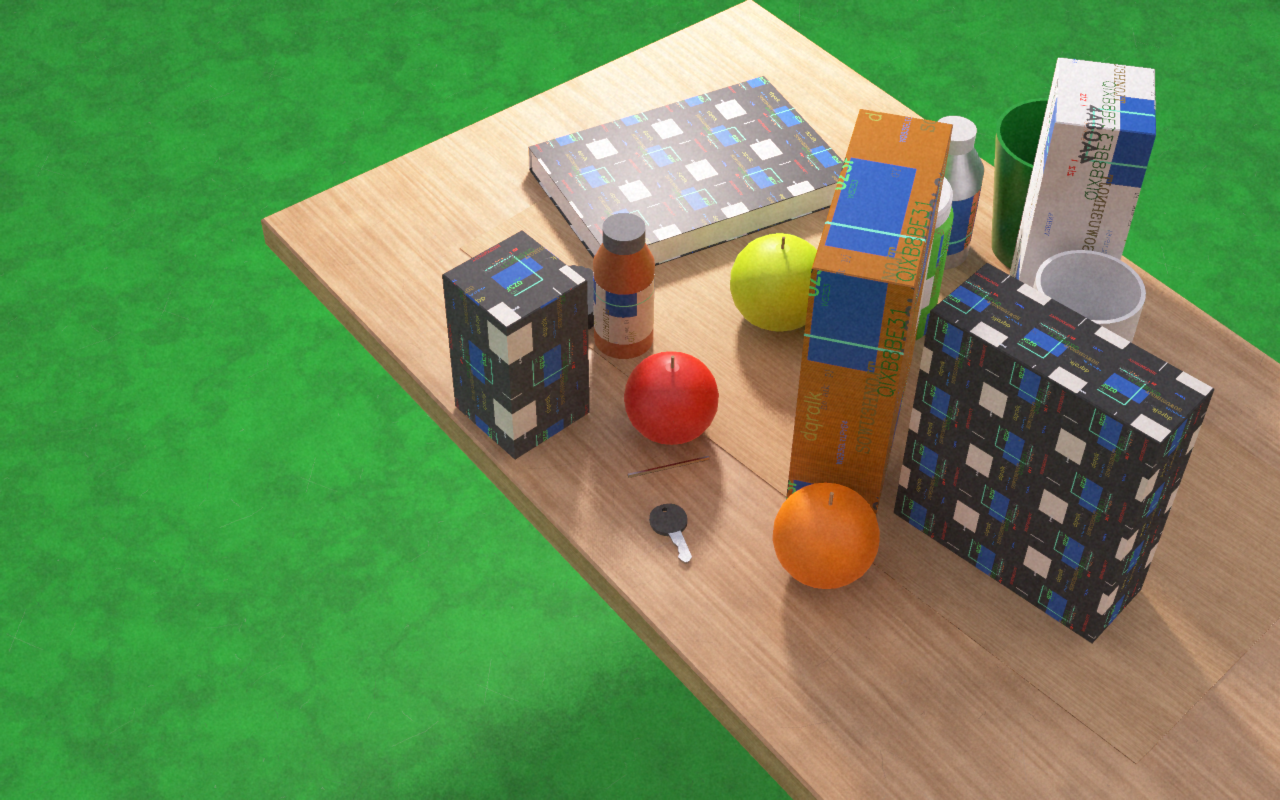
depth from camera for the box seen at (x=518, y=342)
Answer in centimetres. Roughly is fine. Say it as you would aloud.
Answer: One hundred ten centimetres
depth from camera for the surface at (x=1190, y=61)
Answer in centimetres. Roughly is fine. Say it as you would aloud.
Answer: Two hundred sixty centimetres
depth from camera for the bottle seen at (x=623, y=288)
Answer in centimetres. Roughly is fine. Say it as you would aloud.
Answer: One hundred nineteen centimetres
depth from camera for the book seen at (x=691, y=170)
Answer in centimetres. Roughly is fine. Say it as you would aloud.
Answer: One hundred thirty-six centimetres
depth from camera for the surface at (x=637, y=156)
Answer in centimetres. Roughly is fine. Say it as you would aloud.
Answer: One hundred thirty-seven centimetres
